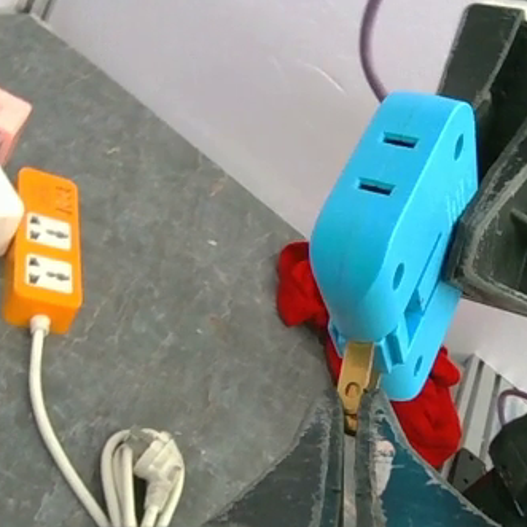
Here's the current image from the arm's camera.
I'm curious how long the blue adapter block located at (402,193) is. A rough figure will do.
6 centimetres
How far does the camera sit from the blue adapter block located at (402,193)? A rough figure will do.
14 centimetres
